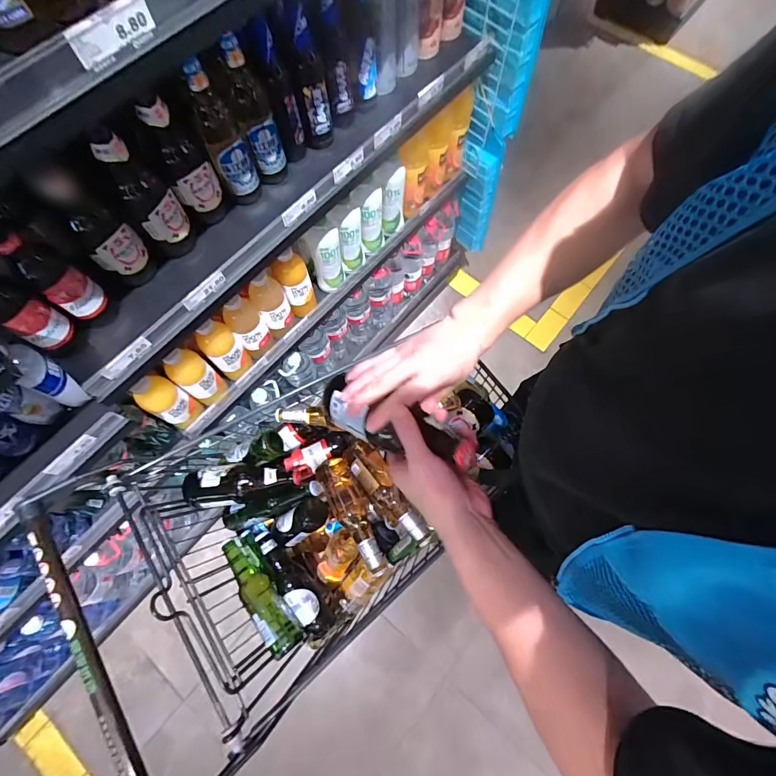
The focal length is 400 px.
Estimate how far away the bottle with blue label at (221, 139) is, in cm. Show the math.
Opposite edges: (187, 62), (252, 202)
Physical size ≈ 27.2 cm
Size in pixels = √((252 - 187)² + (202 - 62)²) = 154 px
Distance = focal length · physical size / size in pixels = 400 · 27.2 / 154 = 70.6 cm
